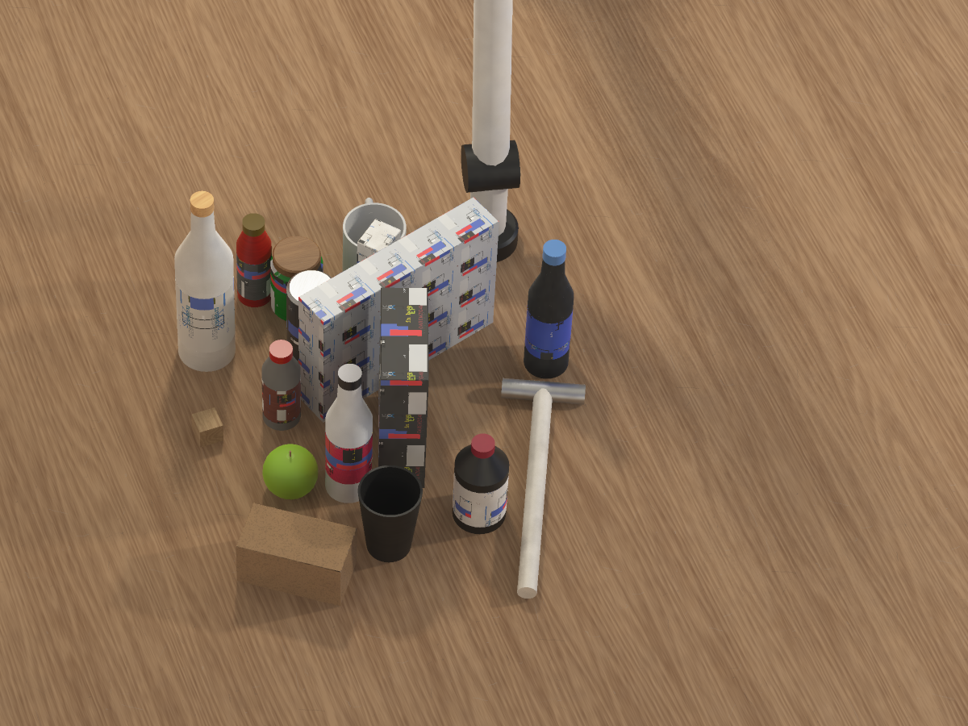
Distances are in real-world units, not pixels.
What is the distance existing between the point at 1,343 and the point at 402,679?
0.75 metres

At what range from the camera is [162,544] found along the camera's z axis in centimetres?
484.4

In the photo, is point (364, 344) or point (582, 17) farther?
point (582, 17)

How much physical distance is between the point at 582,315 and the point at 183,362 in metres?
0.54

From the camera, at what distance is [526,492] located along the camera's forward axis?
192.68 inches

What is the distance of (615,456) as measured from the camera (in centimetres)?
496.0

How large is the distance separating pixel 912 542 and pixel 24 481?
45.22 inches

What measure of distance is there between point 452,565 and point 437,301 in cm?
36.1

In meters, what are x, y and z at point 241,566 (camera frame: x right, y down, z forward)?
(-0.306, 0.257, 4.785)

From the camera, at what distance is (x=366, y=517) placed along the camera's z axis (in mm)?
4770

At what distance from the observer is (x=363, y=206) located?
507.8cm

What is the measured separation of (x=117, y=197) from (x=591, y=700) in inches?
40.74

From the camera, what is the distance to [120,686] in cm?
470.5

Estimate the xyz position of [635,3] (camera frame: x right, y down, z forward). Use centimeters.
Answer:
(21.9, -51.9, 548.1)

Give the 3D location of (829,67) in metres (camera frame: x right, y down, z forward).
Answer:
(0.494, -0.422, 5.415)

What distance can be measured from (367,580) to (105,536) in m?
0.34

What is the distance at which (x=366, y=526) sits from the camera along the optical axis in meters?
4.79

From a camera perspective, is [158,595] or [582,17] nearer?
[158,595]

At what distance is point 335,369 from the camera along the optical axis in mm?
4909

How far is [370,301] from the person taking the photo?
485.6 centimetres
